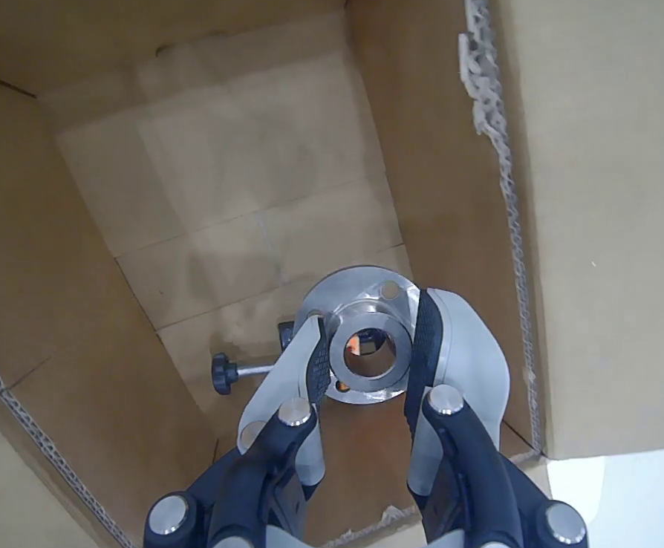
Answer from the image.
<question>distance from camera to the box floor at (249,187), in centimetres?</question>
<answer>around 28.9 centimetres</answer>
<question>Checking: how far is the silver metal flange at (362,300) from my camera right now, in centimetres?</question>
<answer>around 12.5 centimetres</answer>
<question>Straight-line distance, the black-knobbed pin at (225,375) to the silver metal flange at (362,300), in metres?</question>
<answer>around 0.203 metres</answer>
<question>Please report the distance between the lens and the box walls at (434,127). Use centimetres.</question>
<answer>around 19.6 centimetres</answer>
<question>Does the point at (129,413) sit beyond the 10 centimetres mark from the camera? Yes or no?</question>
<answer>yes</answer>
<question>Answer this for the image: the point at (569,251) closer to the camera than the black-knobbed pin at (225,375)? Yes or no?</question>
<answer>yes</answer>
